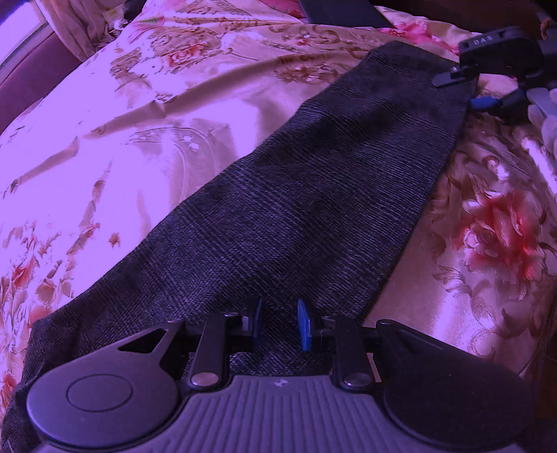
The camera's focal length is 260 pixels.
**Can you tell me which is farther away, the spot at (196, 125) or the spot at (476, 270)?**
The spot at (196, 125), it's more distant.

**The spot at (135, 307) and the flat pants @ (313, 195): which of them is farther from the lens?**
The flat pants @ (313, 195) sits farther back.

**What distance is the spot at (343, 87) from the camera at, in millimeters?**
243 mm, roughly.

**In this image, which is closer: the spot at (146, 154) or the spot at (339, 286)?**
Should be the spot at (339, 286).

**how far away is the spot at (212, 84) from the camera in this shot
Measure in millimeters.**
About 291 mm.

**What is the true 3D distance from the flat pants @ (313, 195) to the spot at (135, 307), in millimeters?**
145 mm

